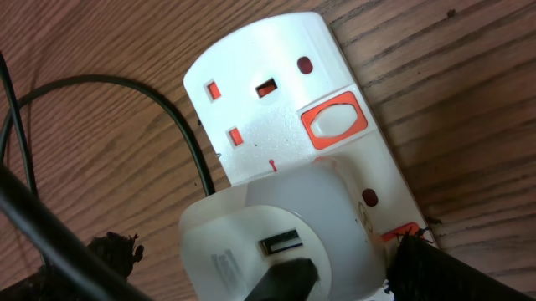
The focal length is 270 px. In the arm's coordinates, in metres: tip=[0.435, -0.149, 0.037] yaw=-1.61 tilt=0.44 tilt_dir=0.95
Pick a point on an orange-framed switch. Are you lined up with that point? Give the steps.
Orange-framed switch: pixel (332, 119)
Going straight down, the gripper lands at: (264, 249)
Gap right in the picture ~ 0.017 m
Gap up in the picture ~ 0.045 m
Picture right, in the arm's axes = (cos(yaw), sin(yaw)) = (cos(-1.61), sin(-1.61)) = (-0.039, -0.999)
Picture up, in the arm's axes = (-sin(yaw), cos(yaw)) = (0.999, -0.039)
Move = gap right * picture right + gap up * picture up = 0.017 * (-0.039, -0.999) + 0.045 * (0.999, -0.039) = (0.044, -0.019) m
Target = tip + move = (0.435, -0.149) + (0.044, -0.019) = (0.479, -0.168) m
Distance to move = sqrt(0.044**2 + (-0.019)**2) = 0.048 m
Lined up (within 0.02 m)? 0.048 >= 0.02, so no
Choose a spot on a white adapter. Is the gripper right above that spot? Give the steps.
White adapter: pixel (276, 226)
Going straight down, the gripper lands at: (264, 249)
Gap right in the picture ~ 0.008 m
Gap up in the picture ~ 0.016 m
Picture right, in the arm's axes = (cos(yaw), sin(yaw)) = (cos(-1.61), sin(-1.61)) = (-0.039, -0.999)
Picture up, in the arm's axes = (-sin(yaw), cos(yaw)) = (0.999, -0.039)
Move = gap right * picture right + gap up * picture up = 0.008 * (-0.039, -0.999) + 0.016 * (0.999, -0.039) = (0.016, -0.009) m
Target = tip + move = (0.435, -0.149) + (0.016, -0.009) = (0.451, -0.158) m
Distance to move = sqrt(0.016**2 + (-0.009)**2) = 0.018 m
Lined up (within 0.02 m)? 0.018 < 0.02, so yes
